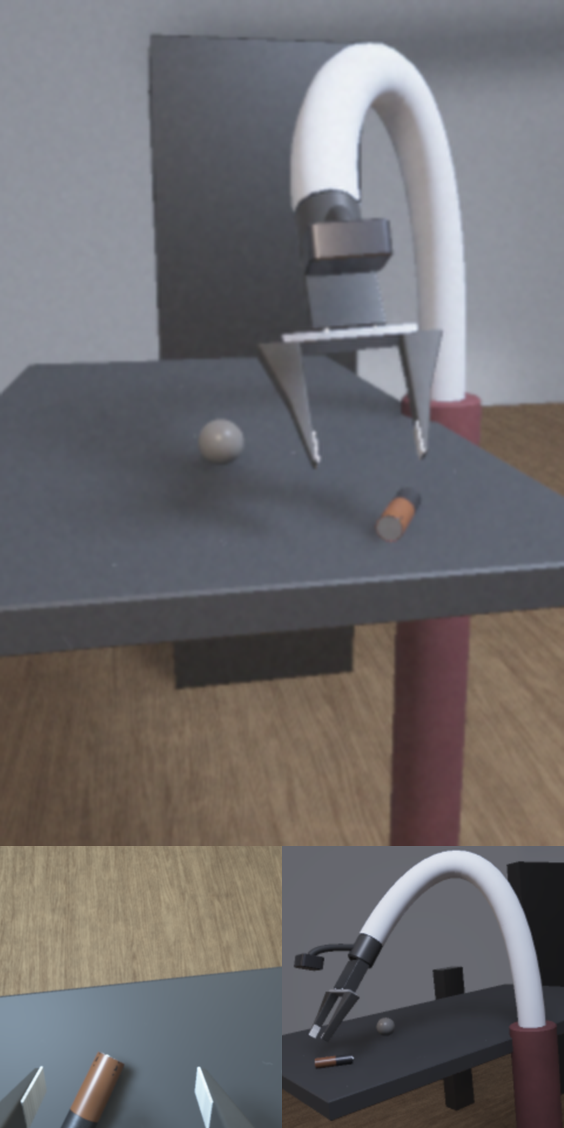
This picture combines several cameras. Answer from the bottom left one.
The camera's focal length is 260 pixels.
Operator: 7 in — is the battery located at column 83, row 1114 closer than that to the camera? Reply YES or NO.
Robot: YES
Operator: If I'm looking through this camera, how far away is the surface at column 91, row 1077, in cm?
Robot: 14.7 cm
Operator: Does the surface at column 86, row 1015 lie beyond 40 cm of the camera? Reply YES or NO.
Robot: NO
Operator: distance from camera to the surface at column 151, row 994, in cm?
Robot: 18.2 cm
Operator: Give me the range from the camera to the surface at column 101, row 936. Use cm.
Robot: 127.8 cm
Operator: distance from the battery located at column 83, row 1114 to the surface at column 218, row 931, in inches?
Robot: 48.4 in
